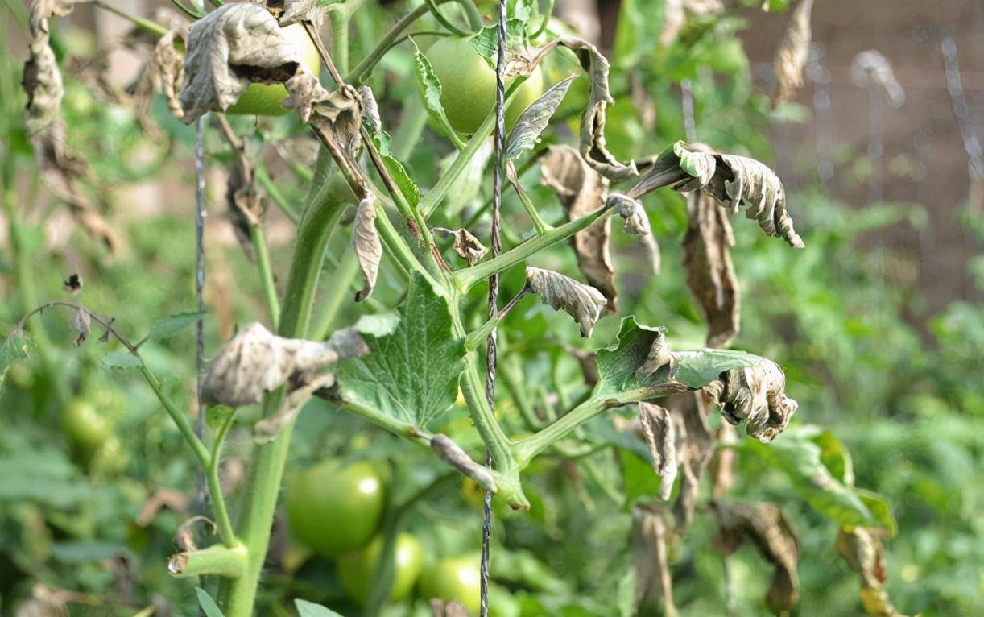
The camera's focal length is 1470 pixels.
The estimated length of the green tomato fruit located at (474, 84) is 6 centimeters.
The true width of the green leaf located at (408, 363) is 6 centimeters.
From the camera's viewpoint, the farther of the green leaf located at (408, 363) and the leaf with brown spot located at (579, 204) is the leaf with brown spot.
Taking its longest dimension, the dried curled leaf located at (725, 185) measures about 8 centimeters.
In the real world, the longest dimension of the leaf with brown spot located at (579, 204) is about 10 centimeters.
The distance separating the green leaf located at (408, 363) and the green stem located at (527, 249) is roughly 8 centimeters.
